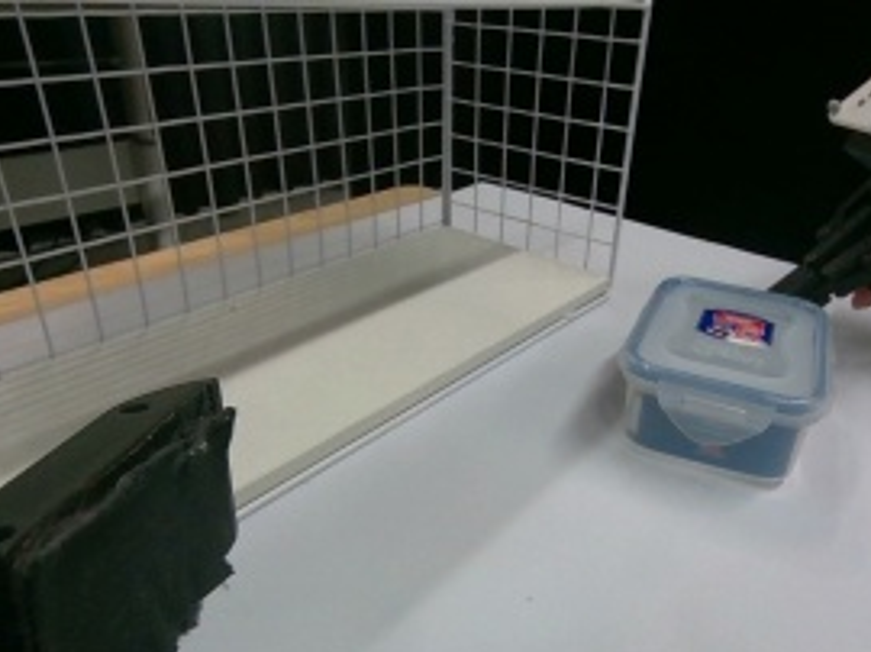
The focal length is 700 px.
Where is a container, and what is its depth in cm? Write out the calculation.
Location: (727, 369)
Edge pixels: (625, 346), (827, 403)
Apparent size = √((827 - 625)² + (403 - 346)²) = 210 px
True size ≈ 9.3 cm
Distance from the camera = focal length · true size / apparent size = 700 · 9.3 / 210 = 31.0 cm
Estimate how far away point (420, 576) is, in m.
0.267
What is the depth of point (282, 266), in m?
0.480
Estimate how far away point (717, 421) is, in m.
0.323
